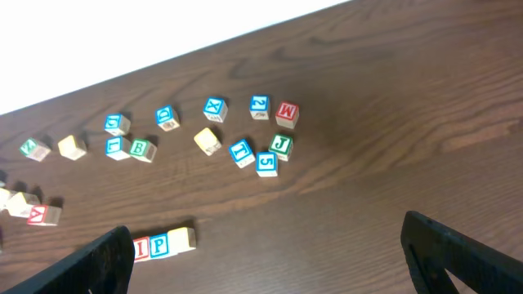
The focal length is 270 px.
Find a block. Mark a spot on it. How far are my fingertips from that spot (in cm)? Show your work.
Where the fingertips would meet: at (258, 243), depth ~ 9.5 cm
Block: at (207, 142), depth ~ 43.4 cm
Ahead = object depth - fingertip depth = 43.4 - 9.5 = 33.9 cm
Right of the fingertips ~ -8.3 cm
Down from the fingertips ~ -4.0 cm
Straight-line distance = sqrt(ahead**2 + right**2 + down**2) = sqrt(33.9**2 + (-8.3)**2 + (-4.0)**2) = 35.1 cm
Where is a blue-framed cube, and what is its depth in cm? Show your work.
Position in the image: (167, 122)
Edges: (162, 107), (170, 129)
Size in the image = sqrt((170 - 162)**2 + (129 - 107)**2) = 23 px
True size ~ 4.2 cm
Depth = focal length * true size / size in the image = 270 * 4.2 / 23 = 49.3 cm
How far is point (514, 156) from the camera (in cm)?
37.9
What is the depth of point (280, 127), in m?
0.455
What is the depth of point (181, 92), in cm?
52.0
